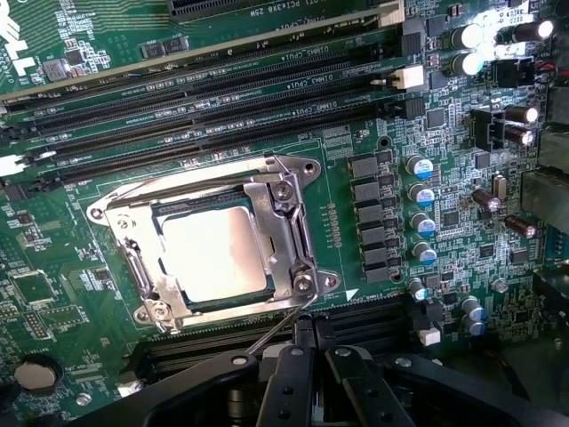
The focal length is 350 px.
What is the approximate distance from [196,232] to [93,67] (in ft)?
0.241

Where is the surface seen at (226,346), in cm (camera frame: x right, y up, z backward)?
(-3.0, -6.6, -17.8)

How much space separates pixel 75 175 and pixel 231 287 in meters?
0.081

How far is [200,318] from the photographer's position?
0.555 feet

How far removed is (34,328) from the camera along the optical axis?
0.573ft

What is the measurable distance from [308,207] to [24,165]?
110mm

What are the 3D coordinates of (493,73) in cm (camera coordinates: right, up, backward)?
(8.1, 5.6, -13.4)

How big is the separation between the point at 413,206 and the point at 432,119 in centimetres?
3.8

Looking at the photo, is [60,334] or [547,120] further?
[60,334]

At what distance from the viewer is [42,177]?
134 millimetres

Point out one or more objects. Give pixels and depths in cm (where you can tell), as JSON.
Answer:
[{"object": "thin wire lever", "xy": [271, 332]}, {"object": "board", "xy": [53, 258], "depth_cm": 16.0}, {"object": "socket", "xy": [287, 192], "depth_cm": 14.4}]

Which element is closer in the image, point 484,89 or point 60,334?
point 484,89

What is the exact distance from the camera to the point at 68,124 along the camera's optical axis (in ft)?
0.442

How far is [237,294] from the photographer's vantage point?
0.524ft

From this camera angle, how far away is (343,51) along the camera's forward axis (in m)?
0.124

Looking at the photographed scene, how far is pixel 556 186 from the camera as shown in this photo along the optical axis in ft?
0.436

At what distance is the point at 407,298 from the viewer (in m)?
0.169
